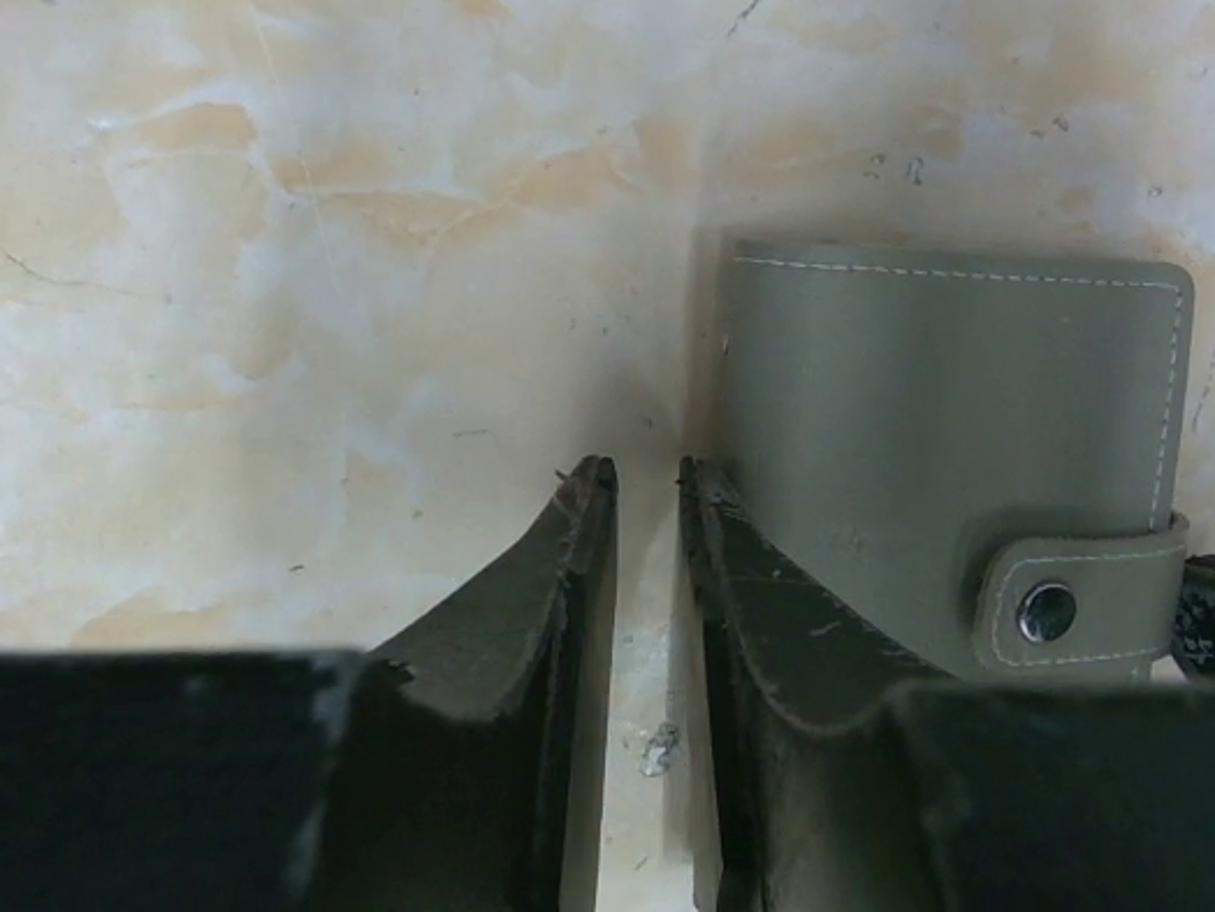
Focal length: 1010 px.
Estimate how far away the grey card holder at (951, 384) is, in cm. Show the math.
Physical size ≈ 7.3 cm
Opposite edges: (721, 453), (1172, 476)
Size in pixels = sqrt((1172 - 721)^2 + (476 - 453)^2) = 452 px
Depth = focal length * physical size / size in pixels = 1010 * 7.3 / 452 = 16.3 cm
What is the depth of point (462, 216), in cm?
14.5
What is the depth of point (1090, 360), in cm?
15.3
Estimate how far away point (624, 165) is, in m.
0.150
